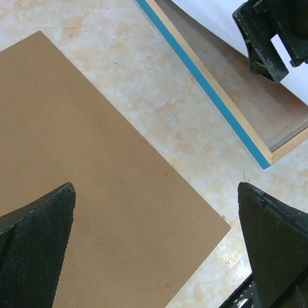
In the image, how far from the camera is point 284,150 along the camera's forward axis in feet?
1.395

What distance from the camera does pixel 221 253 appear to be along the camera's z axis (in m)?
0.366

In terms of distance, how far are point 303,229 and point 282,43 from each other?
1.020 ft

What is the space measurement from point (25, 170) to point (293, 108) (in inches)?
16.95

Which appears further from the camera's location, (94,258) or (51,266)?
(94,258)

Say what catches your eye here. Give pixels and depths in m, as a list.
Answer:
- plain brown cardboard board [8,141]: 0.360 m

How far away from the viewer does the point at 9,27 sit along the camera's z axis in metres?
0.418

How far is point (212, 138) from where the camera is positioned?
422mm

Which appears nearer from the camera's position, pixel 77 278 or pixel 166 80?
pixel 77 278

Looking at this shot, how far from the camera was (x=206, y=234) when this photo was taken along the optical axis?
0.368m

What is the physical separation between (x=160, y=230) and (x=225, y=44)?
34.4 cm

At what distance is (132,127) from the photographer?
400 mm

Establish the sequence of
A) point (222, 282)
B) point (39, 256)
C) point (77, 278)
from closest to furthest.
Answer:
point (39, 256)
point (77, 278)
point (222, 282)

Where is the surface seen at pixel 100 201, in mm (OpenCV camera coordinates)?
(-69, 61, 357)

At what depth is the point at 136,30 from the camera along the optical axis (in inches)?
18.24

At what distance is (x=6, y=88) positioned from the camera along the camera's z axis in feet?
1.260

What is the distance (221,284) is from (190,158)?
17.1 cm

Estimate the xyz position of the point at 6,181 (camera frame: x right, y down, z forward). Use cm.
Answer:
(-18.3, 3.4, 34.4)
